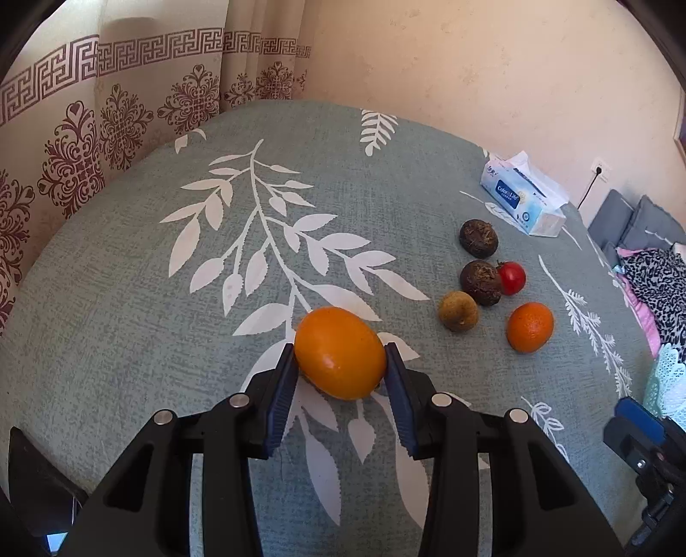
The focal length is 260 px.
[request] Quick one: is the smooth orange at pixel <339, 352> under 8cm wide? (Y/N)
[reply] Y.
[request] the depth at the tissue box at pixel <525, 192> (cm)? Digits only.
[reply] 27
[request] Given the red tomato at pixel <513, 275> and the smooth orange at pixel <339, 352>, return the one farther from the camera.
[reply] red tomato
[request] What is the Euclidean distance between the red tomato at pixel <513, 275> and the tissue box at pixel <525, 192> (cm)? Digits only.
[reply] 17
